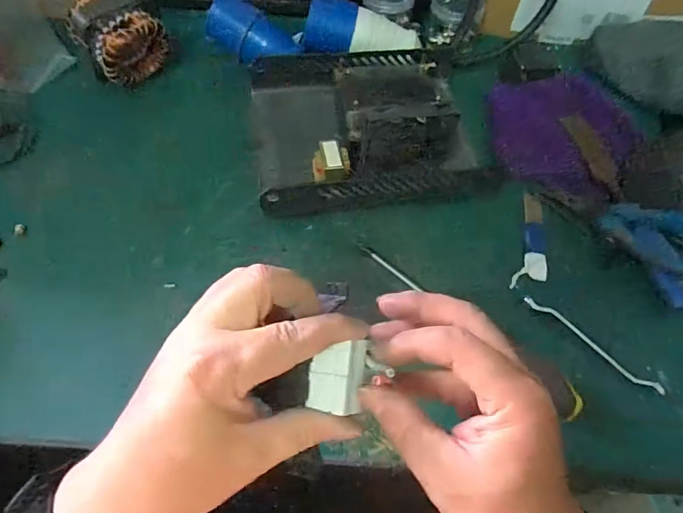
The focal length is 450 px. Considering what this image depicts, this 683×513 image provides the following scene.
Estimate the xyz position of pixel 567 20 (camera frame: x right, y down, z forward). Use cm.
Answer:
(29.2, -30.4, 58.1)

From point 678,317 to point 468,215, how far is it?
0.633ft

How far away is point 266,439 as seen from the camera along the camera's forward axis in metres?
0.20

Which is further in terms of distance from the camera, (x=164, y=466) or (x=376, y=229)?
(x=376, y=229)

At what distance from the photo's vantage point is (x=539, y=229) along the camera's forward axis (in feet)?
1.42

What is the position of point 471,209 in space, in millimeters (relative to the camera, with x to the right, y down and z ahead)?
(125, -45, 433)

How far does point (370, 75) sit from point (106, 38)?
10.96 inches

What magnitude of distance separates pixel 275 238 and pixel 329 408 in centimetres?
22.1

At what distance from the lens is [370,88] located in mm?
475

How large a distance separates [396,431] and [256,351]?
7.4 cm

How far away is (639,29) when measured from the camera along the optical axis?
567 millimetres

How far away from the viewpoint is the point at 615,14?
0.56 meters

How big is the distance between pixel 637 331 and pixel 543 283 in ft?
0.28

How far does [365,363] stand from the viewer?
8.81 inches

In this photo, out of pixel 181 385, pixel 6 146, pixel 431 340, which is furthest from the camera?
pixel 6 146

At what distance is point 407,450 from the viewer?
0.660 ft

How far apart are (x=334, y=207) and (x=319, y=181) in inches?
1.09

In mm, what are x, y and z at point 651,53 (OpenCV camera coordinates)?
(382, -250, 553)

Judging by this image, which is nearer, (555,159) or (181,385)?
(181,385)

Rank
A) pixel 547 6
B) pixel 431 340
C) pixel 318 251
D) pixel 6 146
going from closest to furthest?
1. pixel 431 340
2. pixel 318 251
3. pixel 6 146
4. pixel 547 6

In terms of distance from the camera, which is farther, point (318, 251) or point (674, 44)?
point (674, 44)

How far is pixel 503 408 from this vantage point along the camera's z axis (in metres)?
0.19

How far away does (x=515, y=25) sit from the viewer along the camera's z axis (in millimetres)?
590
